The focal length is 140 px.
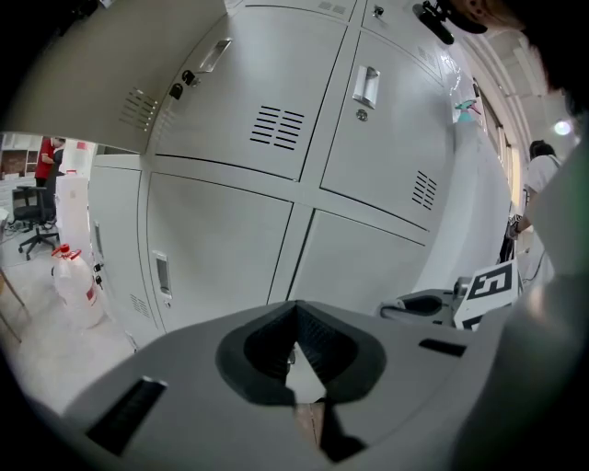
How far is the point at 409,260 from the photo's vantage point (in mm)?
234

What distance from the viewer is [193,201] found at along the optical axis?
0.183 metres

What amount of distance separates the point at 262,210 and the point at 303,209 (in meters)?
0.059

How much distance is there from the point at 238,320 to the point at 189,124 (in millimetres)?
277

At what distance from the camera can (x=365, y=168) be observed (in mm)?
191

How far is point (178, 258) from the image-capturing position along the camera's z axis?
201 mm

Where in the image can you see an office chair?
(33, 210)

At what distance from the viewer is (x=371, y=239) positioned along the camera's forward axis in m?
0.203

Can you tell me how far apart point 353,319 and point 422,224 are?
27.5cm

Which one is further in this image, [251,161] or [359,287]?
[359,287]

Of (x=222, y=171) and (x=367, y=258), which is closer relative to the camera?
(x=222, y=171)

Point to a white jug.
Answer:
[75, 281]

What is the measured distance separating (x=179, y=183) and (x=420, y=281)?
553mm

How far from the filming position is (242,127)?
16.4 centimetres

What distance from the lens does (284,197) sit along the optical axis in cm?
19.3

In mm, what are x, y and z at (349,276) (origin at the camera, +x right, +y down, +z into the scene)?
(88, 68, 215)

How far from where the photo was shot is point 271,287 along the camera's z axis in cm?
22.6

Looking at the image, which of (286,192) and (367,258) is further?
(367,258)

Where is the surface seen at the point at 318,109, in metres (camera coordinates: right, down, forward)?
(0.035, -0.190, 0.164)
